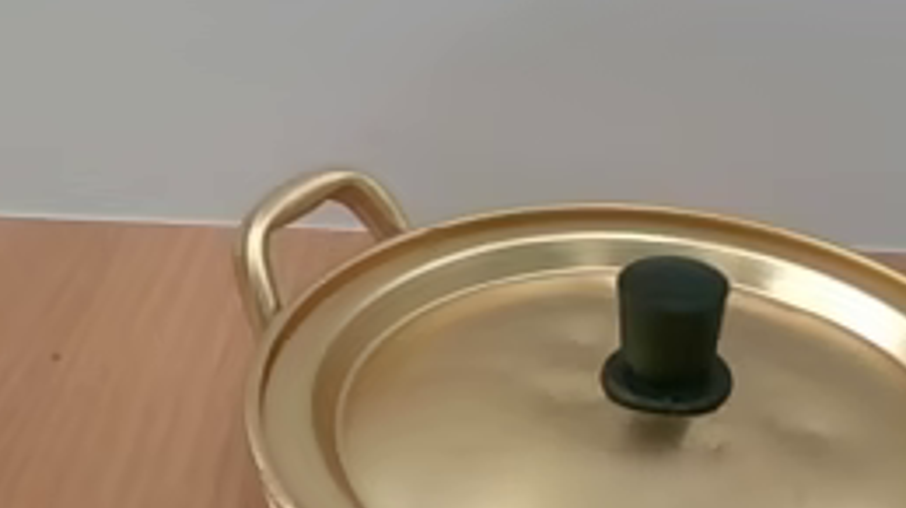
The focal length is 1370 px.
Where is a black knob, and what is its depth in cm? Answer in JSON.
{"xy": [669, 369], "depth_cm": 27.1}
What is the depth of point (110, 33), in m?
0.468
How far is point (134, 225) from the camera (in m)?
0.500
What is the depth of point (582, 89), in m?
0.478
